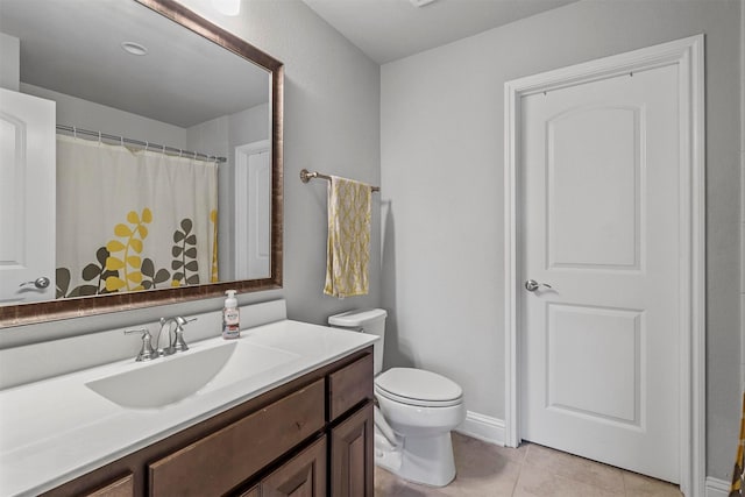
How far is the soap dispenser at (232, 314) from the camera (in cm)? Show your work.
Opposite edges: (231, 289), (231, 338)
True size: about 17.4 cm
Size in pixels = 338 - 289 = 49 px
Focal length: about 370 px
Depth = focal length * true size / size in pixels = 370 * 17.4 / 49 = 131.4 cm
